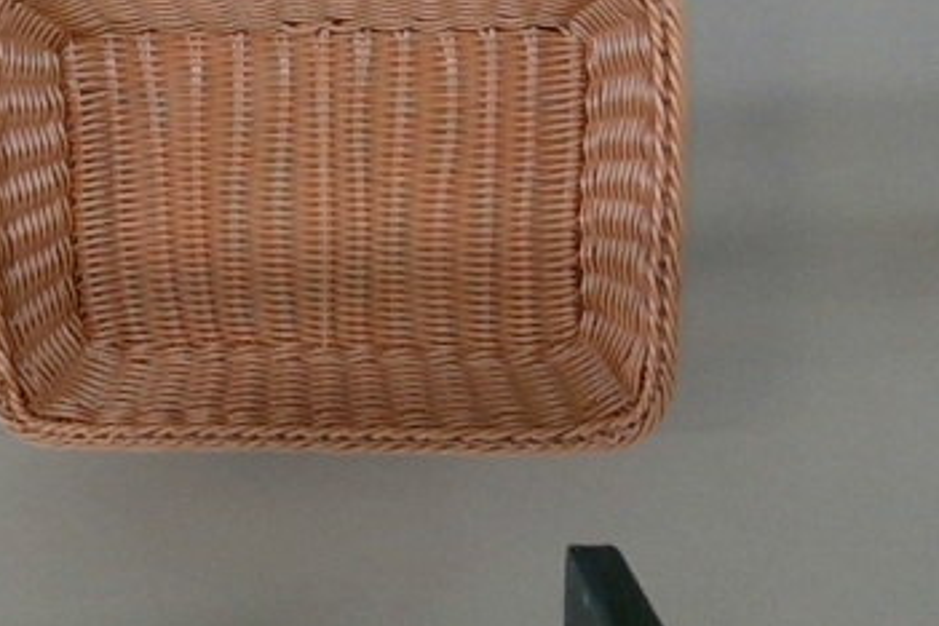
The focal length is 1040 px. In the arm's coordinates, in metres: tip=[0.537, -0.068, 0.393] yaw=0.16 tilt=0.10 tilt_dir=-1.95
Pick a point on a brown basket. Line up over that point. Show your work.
Brown basket: pixel (338, 199)
Spot straight below the gripper: (347, 163)
Offset right in the picture ~ -0.005 m
Offset up in the picture ~ -0.018 m
Picture right, in the arm's axes = (cos(yaw), sin(yaw)) = (cos(0.16), sin(0.16)) = (0.987, 0.159)
Picture up, in the arm's axes = (-sin(yaw), cos(yaw)) = (-0.159, 0.987)
Move = offset right * picture right + offset up * picture up = -0.005 * (0.987, 0.159) + (-0.018) * (-0.159, 0.987) = (-0.002, -0.019) m
Target = tip + move = (0.537, -0.068) + (-0.002, -0.019) = (0.535, -0.087) m
Length of the move = sqrt((-0.002)**2 + (-0.019)**2) = 0.019 m
Already lined up (within 0.02 m)? 0.019 < 0.02, so yes
